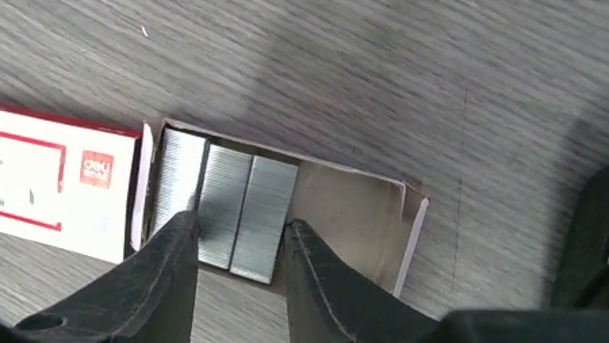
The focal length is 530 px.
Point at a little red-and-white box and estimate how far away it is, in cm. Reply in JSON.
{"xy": [56, 180], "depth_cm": 15.4}
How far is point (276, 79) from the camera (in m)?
0.14
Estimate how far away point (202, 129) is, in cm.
15.0
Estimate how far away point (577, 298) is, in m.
0.12
